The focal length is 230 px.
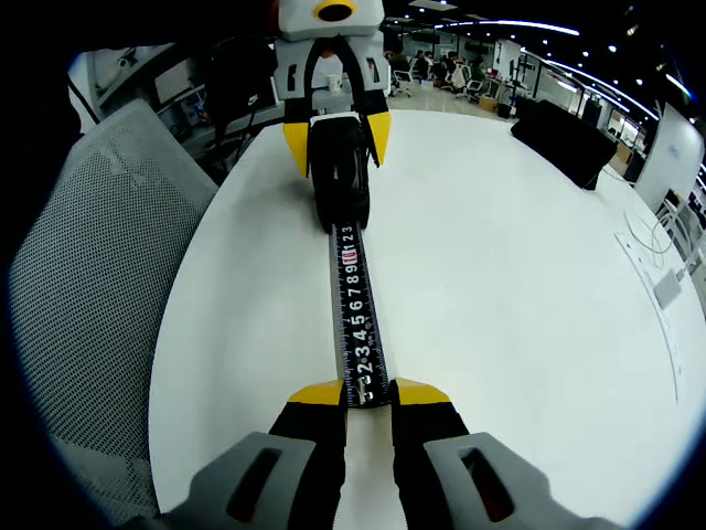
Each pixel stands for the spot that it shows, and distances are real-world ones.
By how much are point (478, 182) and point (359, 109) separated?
0.555ft

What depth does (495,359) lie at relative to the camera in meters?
0.13

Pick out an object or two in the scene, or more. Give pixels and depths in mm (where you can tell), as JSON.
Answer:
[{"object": "blade", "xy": [353, 304], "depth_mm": 148}, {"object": "grey mesh chair", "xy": [100, 299]}, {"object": "case", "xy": [339, 166], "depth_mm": 157}]

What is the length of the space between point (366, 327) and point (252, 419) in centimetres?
9.3

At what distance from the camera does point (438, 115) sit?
43.1 centimetres

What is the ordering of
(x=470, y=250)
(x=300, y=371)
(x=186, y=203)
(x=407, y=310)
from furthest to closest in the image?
(x=186, y=203) > (x=470, y=250) > (x=407, y=310) > (x=300, y=371)

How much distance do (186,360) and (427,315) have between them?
0.18 meters

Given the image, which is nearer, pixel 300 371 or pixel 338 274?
pixel 300 371

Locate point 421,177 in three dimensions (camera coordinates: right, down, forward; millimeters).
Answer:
(70, -110, 251)

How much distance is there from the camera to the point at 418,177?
0.25m

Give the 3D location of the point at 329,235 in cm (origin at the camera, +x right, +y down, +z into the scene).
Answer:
(-2.7, -3.0, 19.5)

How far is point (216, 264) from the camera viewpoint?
185mm

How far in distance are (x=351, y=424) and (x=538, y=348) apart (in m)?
0.14

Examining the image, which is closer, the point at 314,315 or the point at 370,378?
the point at 370,378

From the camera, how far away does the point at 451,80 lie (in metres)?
3.18

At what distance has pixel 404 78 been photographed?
304.3 cm

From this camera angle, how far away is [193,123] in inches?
33.49

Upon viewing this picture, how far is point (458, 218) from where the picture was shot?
0.20 m
